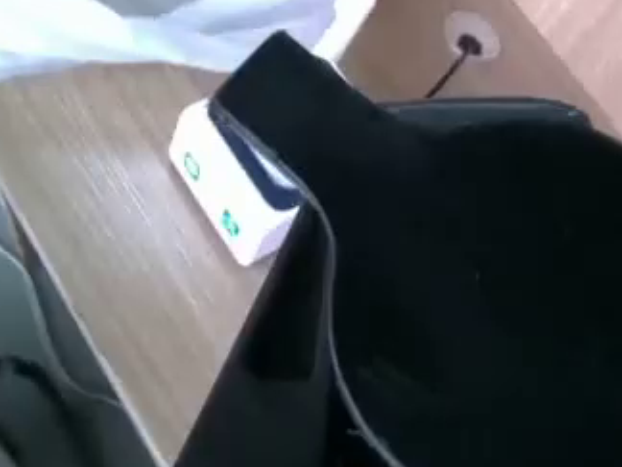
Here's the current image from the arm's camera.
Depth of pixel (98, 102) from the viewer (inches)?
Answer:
17.3 in.
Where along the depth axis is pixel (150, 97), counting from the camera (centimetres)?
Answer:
45.3 cm.
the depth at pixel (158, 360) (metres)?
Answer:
0.382 m.
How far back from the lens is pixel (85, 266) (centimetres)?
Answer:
39.5 cm.
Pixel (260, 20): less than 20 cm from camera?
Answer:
No.
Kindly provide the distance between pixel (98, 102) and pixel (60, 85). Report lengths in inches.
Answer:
1.0 in.
